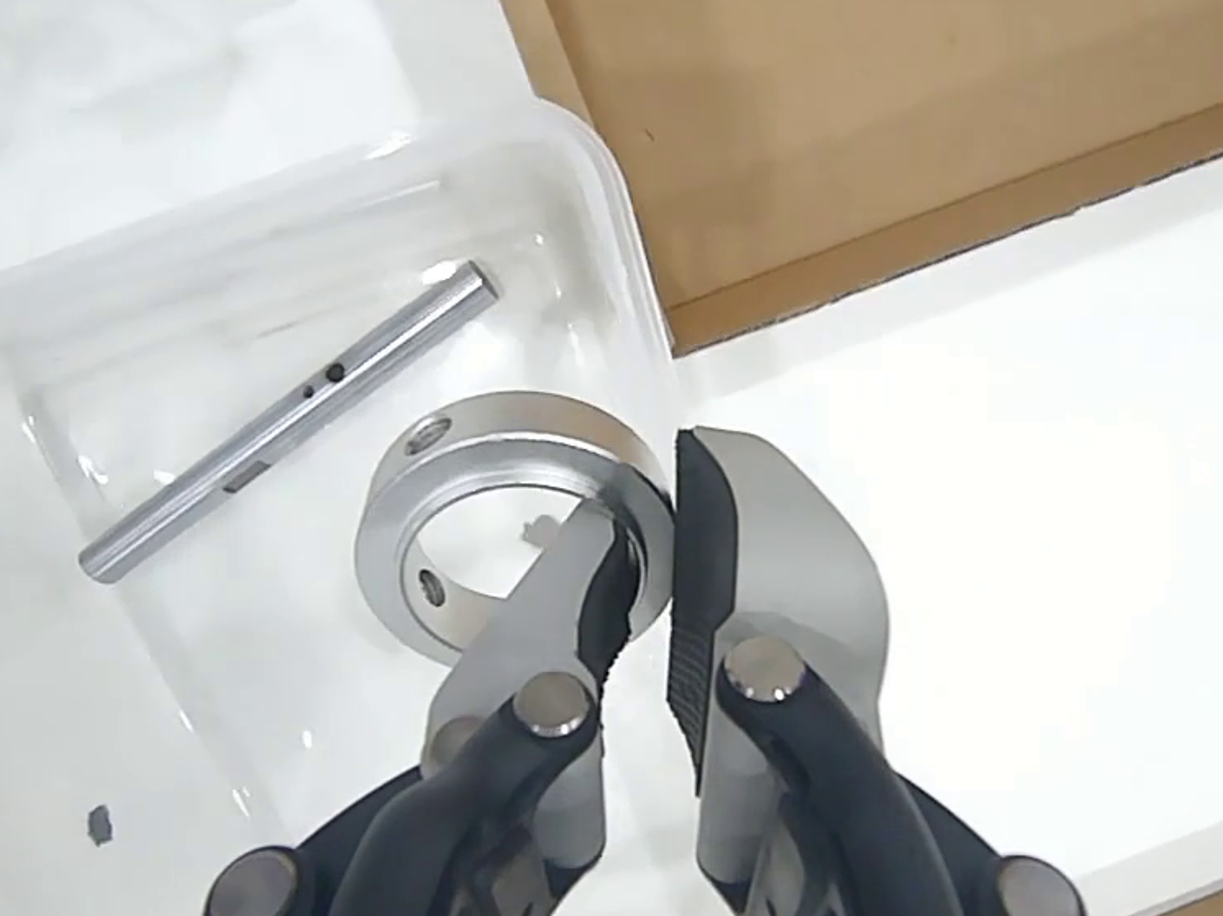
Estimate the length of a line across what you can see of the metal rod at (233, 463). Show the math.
True size ≈ 15.5 cm
Endpoints: (85, 573), (487, 276)
Apparent size = sqrt((487 - 85)^2 + (573 - 276)^2) = 500 px
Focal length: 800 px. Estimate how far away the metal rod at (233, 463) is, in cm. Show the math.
Distance from the camera = focal length * true size / apparent size = 800 * 15.5 / 500 = 24.8 cm
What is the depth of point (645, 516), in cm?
12.5
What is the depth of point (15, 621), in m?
0.248
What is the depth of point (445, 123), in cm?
23.3
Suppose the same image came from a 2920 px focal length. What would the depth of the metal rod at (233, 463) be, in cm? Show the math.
Distance from the camera = focal length * true size / apparent size = 2920 * 15.5 / 500 = 90.5 cm
